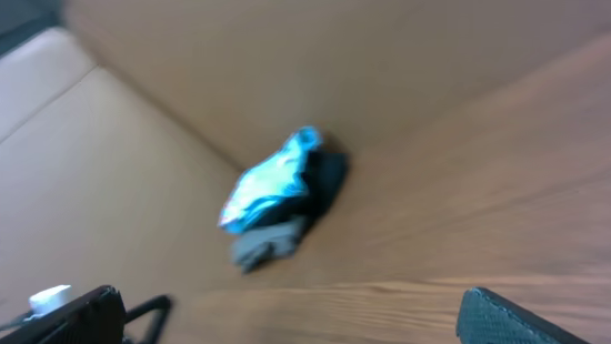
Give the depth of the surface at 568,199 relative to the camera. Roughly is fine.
14 inches
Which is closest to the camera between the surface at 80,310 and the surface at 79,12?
the surface at 80,310
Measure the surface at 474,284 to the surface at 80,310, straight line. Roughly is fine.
14 inches
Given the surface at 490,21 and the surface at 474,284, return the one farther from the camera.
the surface at 490,21
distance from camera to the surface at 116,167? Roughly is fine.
40 inches
